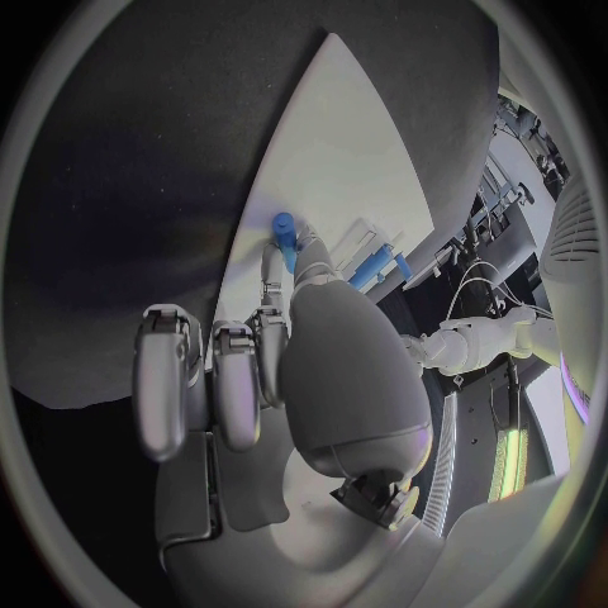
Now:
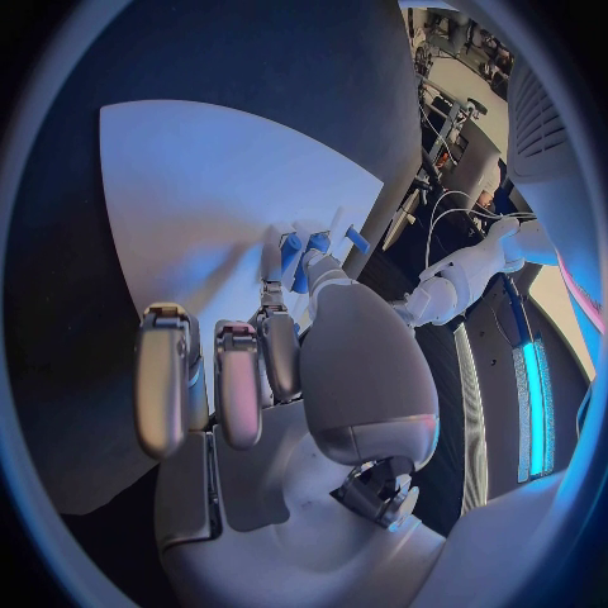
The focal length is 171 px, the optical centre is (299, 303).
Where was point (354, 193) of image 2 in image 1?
[415, 224]
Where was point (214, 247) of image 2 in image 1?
[327, 206]
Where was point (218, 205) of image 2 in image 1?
[348, 176]
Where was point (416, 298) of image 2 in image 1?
[433, 341]
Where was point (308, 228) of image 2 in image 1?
[384, 234]
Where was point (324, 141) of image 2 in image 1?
[419, 174]
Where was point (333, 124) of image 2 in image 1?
[428, 165]
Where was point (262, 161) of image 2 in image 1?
[385, 164]
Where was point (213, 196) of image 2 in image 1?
[350, 167]
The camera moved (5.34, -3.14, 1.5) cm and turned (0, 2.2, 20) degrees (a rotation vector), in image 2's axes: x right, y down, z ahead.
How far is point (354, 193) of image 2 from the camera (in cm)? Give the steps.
Same point in image 1: (415, 224)
Lens distortion: too large to triangulate
Depth ~ 21.5 cm
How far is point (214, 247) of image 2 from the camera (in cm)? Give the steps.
Same point in image 1: (327, 206)
Lens distortion: too large to triangulate
Depth ~ 10.7 cm
